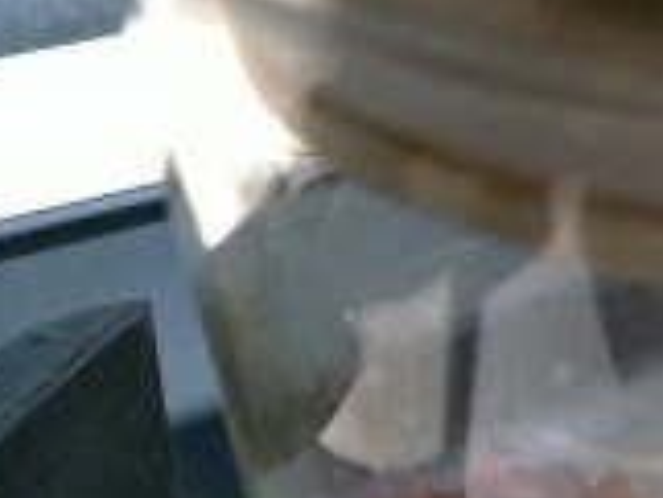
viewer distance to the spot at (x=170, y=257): 9.4 inches
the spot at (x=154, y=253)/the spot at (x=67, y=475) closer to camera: the spot at (x=67, y=475)
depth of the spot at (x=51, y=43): 62.5 inches
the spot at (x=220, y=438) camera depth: 7.9 inches
